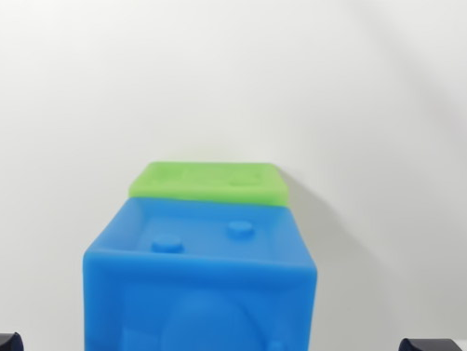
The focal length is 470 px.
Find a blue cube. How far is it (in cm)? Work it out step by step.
Location: (199, 288)
Edges: (85, 318), (309, 329)
Apparent size = sqrt((309 - 85)**2 + (329 - 318)**2) = 224 px
Physical size ~ 5.3 cm
Distance from the camera = focal length * physical size / apparent size = 470 * 5.3 / 224 = 11.1 cm
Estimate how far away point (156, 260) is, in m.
0.108
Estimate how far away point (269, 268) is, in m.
0.108
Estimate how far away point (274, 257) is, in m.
0.113
